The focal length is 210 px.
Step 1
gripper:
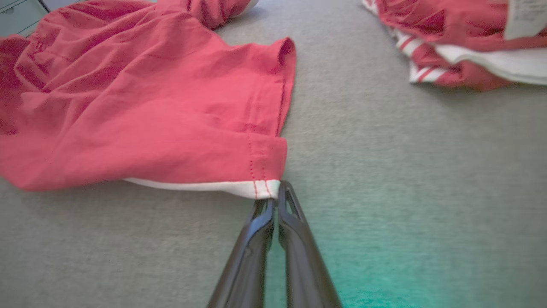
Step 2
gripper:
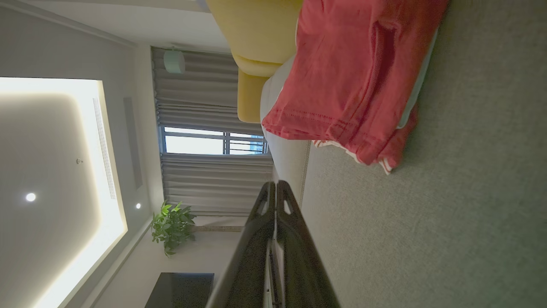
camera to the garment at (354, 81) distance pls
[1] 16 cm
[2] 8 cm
1
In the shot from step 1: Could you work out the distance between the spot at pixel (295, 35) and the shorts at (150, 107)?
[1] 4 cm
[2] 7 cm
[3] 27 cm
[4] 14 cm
4
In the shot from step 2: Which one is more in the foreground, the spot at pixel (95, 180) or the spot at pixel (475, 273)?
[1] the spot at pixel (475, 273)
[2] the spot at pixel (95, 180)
1
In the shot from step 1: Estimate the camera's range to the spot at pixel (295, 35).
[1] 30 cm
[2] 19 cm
2
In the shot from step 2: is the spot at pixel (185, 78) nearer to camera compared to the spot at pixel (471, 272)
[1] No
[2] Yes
1
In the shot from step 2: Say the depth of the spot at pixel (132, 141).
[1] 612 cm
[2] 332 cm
2
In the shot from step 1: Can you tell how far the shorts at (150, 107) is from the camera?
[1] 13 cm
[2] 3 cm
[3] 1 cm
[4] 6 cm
1
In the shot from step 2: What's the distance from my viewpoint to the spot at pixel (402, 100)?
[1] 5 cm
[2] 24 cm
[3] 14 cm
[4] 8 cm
3
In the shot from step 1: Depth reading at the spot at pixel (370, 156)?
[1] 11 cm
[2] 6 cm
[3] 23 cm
1
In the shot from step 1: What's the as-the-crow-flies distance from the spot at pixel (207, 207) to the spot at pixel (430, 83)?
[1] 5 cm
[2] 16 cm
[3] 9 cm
2
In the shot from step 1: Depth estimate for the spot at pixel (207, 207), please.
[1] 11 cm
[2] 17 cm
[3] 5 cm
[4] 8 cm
1
